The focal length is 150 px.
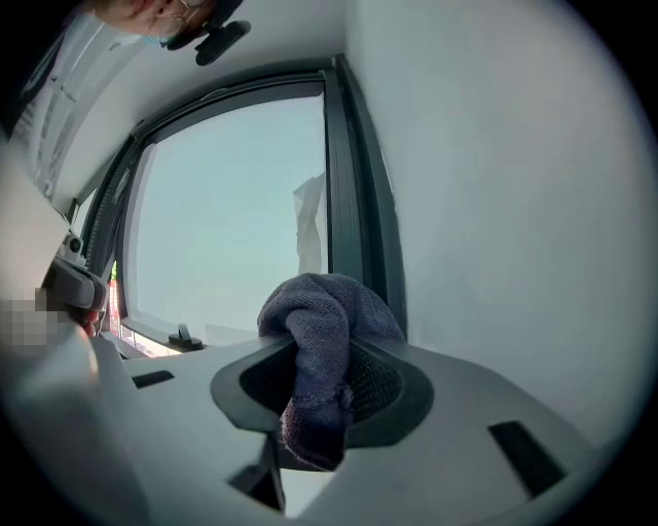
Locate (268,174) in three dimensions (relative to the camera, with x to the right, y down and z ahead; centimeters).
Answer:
(-15.4, -21.7, 35.1)

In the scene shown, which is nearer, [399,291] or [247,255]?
[399,291]

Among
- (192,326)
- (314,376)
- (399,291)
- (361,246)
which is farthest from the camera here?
(192,326)

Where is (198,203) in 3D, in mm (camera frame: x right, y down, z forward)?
(-364, -155, 345)

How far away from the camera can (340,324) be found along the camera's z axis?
8.7 cm

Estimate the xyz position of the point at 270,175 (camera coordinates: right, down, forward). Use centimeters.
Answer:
(-14.8, -21.3, 35.1)

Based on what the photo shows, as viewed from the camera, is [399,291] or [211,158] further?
[211,158]

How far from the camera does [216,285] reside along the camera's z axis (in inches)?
13.03

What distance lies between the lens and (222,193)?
13.64 inches

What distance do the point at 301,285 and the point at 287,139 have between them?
0.449m

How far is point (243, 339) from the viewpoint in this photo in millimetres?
330

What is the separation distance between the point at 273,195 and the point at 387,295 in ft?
1.108

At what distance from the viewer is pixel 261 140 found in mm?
360

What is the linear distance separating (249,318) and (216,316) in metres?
0.096

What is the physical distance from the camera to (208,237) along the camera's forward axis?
1.107 ft

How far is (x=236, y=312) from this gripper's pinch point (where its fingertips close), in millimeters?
319

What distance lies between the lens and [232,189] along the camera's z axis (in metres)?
0.347

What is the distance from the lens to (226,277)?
0.332 metres

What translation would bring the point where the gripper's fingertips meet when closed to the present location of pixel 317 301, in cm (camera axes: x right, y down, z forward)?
(0.0, -2.8, -1.7)

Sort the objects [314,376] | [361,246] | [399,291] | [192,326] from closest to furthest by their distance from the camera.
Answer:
1. [314,376]
2. [399,291]
3. [361,246]
4. [192,326]

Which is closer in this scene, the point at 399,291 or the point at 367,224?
the point at 399,291

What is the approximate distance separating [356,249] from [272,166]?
342mm

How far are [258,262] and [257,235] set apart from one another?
62 mm

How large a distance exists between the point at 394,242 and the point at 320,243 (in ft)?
0.536

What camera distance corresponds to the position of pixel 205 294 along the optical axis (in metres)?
0.330

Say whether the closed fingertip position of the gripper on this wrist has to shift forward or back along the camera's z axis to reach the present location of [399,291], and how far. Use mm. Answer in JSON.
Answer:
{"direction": "forward", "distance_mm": 24}

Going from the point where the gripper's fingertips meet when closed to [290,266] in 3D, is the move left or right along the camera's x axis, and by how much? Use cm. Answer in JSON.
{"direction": "left", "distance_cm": 7.9}
